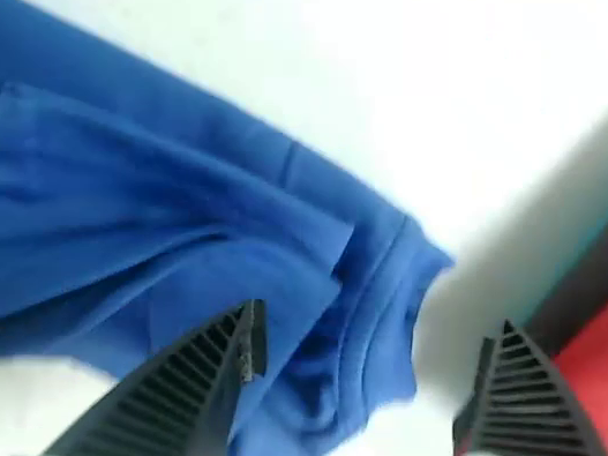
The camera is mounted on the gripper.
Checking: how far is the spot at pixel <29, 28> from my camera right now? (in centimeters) The distance from the camera to the spot at pixel <29, 28> is 14.9 cm.
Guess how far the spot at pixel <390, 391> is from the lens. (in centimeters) The depth of the spot at pixel <390, 391> is 17.3 cm.
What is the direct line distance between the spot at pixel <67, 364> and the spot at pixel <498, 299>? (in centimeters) The spot at pixel <67, 364> and the spot at pixel <498, 299> sit about 15.0 cm from each other.
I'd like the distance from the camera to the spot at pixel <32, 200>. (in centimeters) From the lens, the spot at pixel <32, 200> is about 15.4 cm away.
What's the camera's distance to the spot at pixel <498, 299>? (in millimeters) The spot at pixel <498, 299> appears at a camera distance of 181 mm.
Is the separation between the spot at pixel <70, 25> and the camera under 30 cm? yep
